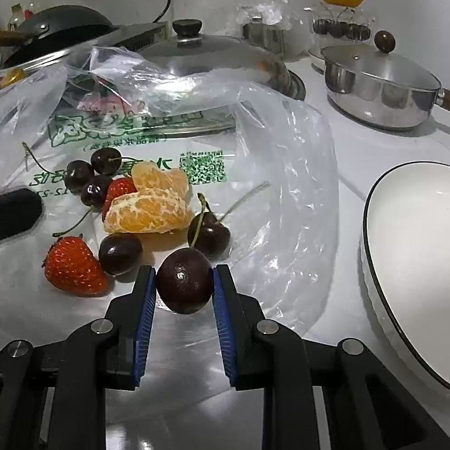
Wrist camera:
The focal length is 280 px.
Please work out how wide the dark cherry at (185, 272) is. Somewhere near 2.6 centimetres.
Range to the dark cherry at (185, 272)? 11.3 centimetres.
Calculate the distance from the strawberry at (72, 270) to the dark cherry at (185, 272). Around 7.6 centimetres.
